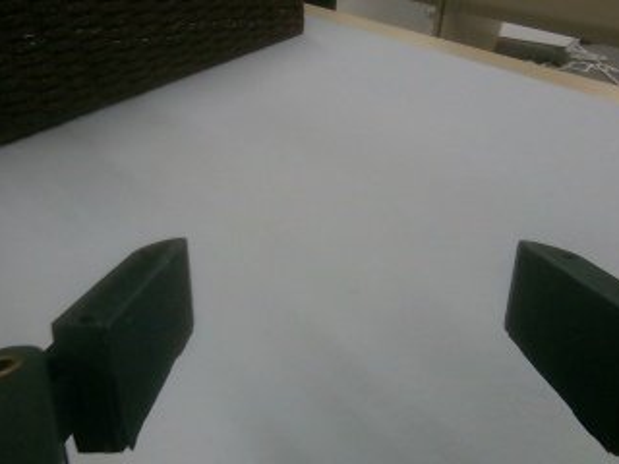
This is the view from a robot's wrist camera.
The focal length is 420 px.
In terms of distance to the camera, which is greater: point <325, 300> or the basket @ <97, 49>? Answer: The basket @ <97, 49>.
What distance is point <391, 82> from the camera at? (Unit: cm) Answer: About 42.0 cm.
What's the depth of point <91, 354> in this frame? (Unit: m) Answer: About 0.065 m from the camera.
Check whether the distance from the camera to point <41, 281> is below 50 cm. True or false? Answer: True
